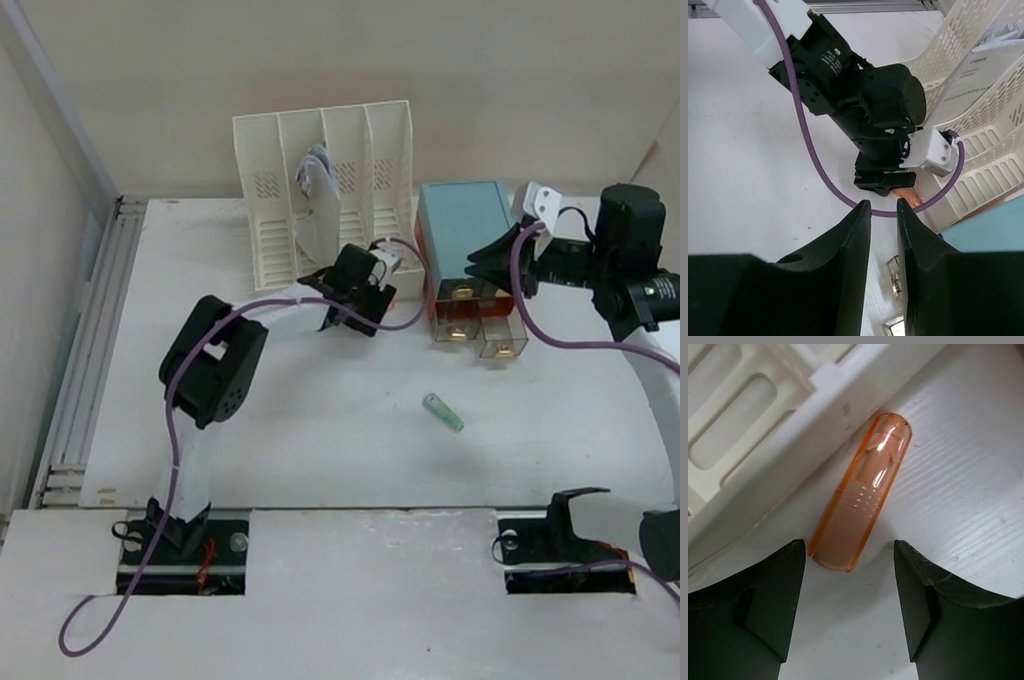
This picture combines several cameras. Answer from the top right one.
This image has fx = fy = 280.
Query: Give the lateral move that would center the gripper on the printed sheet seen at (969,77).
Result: Close to 11.3cm to the right.
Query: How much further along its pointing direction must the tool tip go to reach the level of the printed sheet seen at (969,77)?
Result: 26.8cm.
